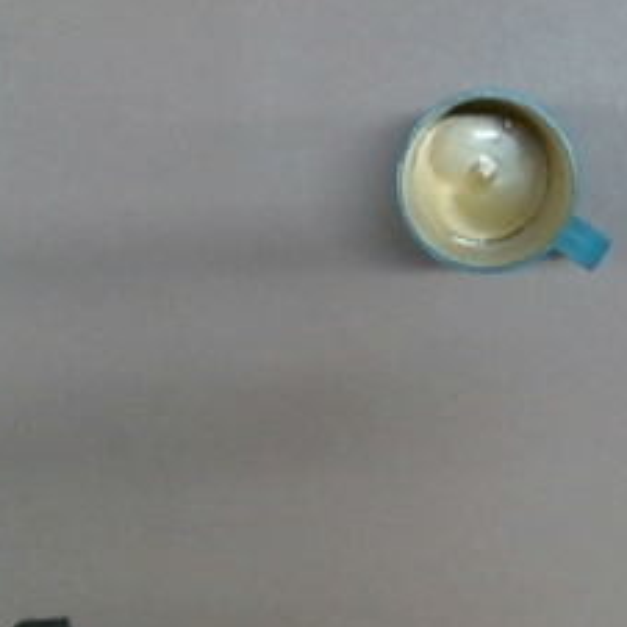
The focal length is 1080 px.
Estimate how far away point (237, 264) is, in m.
0.577
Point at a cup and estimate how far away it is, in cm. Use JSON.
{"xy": [486, 170], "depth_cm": 56.9}
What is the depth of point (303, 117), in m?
0.568
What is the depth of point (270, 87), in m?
0.566
